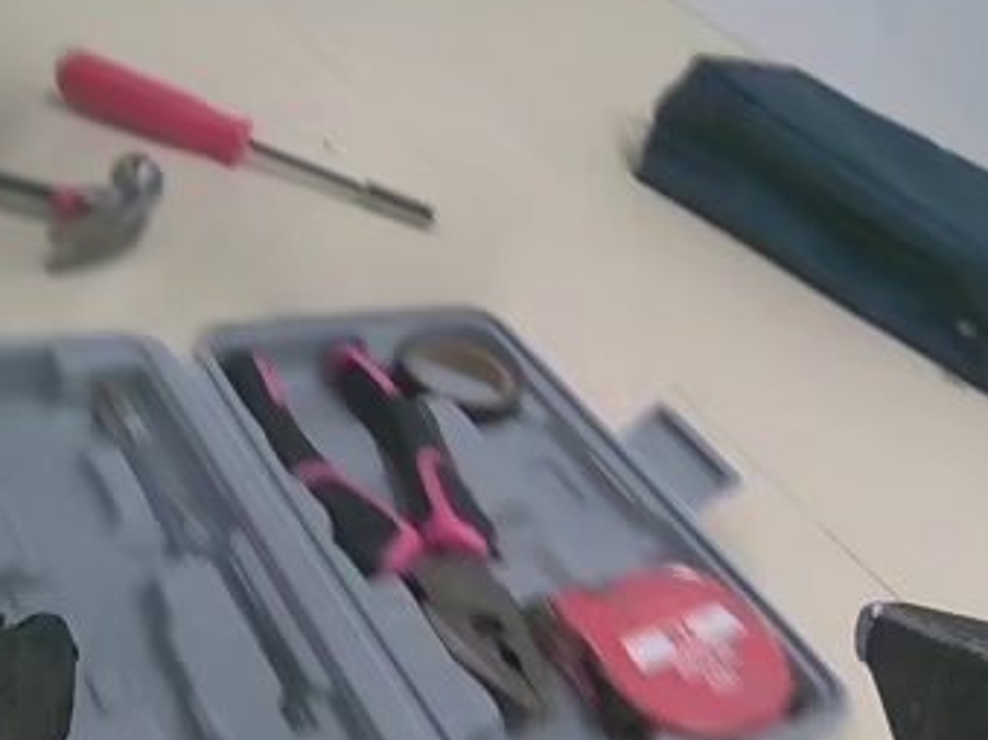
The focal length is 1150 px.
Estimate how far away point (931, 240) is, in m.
0.527
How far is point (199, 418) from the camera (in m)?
0.325
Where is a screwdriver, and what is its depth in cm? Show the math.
Location: (97, 85)
Endpoints: (56, 71), (433, 212)
Size in pixels = √((433 − 56)² + (212 − 71)²) = 403 px
True size ≈ 17.1 cm
Depth = focal length × true size ÷ size in pixels = 1150 × 17.1 ÷ 403 = 48.8 cm
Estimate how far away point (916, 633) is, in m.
0.093
